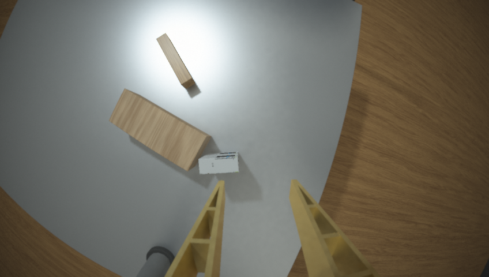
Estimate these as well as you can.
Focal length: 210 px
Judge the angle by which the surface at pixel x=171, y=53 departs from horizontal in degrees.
roughly 0°
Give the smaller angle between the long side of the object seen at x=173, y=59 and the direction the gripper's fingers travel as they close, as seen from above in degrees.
roughly 59°
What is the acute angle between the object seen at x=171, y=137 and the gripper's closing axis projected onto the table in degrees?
roughly 29°
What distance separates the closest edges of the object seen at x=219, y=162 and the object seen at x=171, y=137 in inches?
roughly 0.6 in
